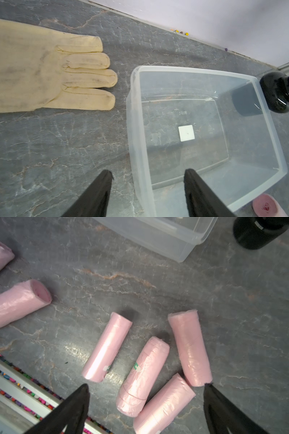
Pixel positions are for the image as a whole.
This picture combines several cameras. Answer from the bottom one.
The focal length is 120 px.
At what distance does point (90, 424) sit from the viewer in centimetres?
26.3

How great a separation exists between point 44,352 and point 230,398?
42.0 cm

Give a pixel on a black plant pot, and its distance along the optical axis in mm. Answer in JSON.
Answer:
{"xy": [257, 232], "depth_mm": 237}

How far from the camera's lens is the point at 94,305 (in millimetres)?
273

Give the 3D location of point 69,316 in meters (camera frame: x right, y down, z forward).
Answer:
(-0.167, -0.019, 0.271)

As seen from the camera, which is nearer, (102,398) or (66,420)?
(66,420)

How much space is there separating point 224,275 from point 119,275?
0.244 meters

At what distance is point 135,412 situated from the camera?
0.732 ft

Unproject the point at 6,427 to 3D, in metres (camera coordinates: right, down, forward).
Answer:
(-0.287, 0.198, 0.259)

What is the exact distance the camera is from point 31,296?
0.229m

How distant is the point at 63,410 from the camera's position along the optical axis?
0.072 meters

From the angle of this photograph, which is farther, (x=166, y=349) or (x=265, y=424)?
(x=265, y=424)

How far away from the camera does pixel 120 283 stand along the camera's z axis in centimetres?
27.5

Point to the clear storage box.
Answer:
[159,235]

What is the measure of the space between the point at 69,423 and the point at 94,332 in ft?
0.668

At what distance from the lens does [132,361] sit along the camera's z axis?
271 millimetres

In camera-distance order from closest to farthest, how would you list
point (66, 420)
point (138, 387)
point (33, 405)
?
point (66, 420) < point (138, 387) < point (33, 405)

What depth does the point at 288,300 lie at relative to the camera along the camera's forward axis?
0.930 feet

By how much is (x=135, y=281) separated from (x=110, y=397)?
246mm
